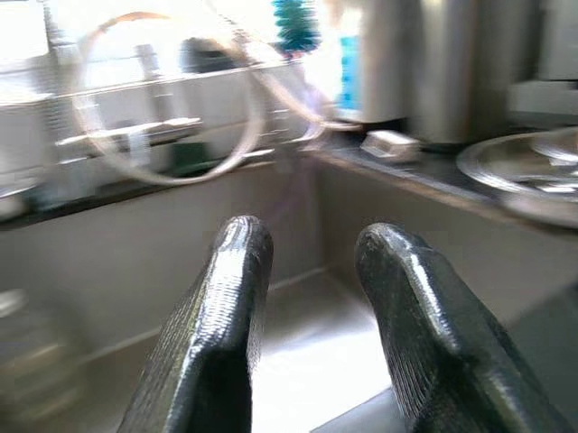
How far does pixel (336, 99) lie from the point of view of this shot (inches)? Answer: Approx. 23.4 in.
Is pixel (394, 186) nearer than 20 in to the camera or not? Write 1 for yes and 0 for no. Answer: 1
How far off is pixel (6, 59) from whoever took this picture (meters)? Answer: Approx. 0.500 m.
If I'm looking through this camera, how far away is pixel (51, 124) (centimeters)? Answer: Approx. 45.5 cm.
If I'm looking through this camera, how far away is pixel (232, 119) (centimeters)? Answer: Approx. 57.0 cm.
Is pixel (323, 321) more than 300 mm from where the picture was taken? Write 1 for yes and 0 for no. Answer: 1
